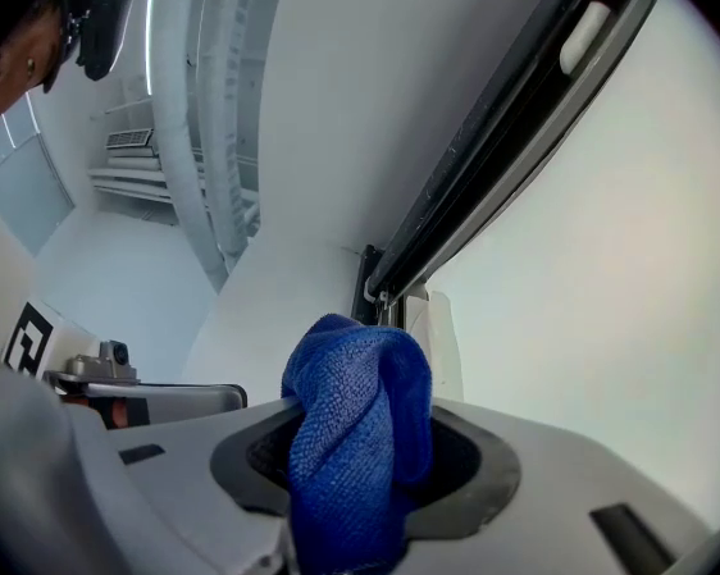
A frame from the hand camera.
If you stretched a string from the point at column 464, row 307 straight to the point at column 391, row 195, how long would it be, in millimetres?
approximately 229 mm
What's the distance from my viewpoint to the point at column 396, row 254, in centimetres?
approximately 25.5 cm
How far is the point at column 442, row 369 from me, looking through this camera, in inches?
approximately 9.5 in
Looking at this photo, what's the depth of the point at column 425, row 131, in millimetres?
approximately 233 mm
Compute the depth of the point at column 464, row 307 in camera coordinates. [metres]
approximately 0.241 m
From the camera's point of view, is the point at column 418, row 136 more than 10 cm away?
yep
